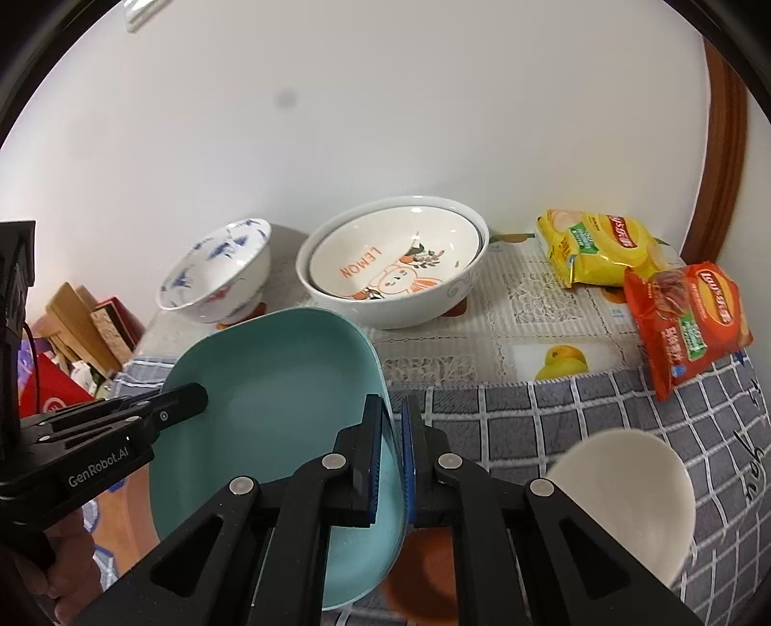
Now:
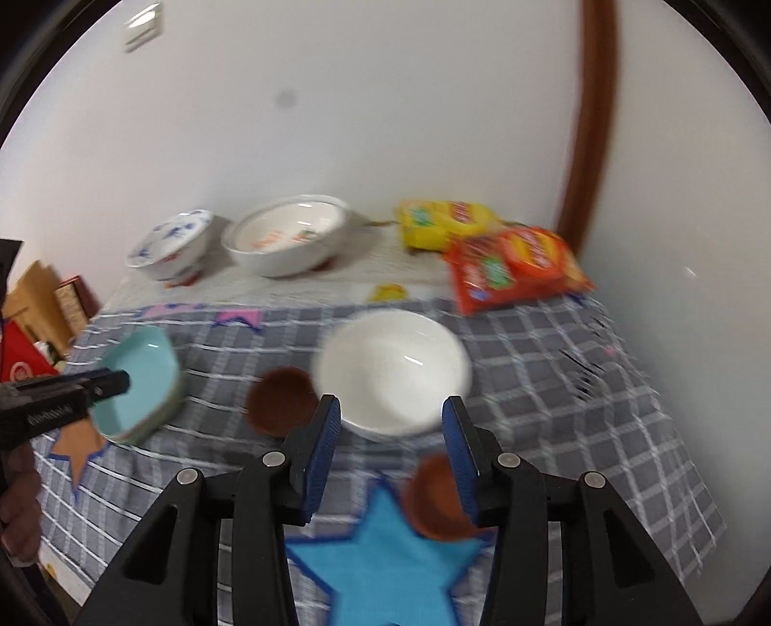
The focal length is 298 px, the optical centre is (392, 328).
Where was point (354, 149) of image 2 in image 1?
[476, 134]
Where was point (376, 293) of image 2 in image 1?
[547, 363]
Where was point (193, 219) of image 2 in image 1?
[246, 231]
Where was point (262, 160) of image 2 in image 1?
[341, 147]
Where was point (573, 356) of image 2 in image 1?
[743, 439]
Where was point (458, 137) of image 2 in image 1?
[602, 128]
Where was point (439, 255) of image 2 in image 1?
[603, 292]
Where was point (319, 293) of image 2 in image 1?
[463, 362]
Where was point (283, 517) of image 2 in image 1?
on the gripper
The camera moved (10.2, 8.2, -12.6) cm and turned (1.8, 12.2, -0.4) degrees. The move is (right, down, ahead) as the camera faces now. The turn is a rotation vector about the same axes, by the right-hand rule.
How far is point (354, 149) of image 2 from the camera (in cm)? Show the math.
In image 1: (476, 134)
Lens distortion: too large to triangulate
Estimated depth: about 43.9 cm
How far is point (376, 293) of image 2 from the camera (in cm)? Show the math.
In image 1: (547, 363)
Lens distortion: too large to triangulate
Estimated depth: about 37.7 cm
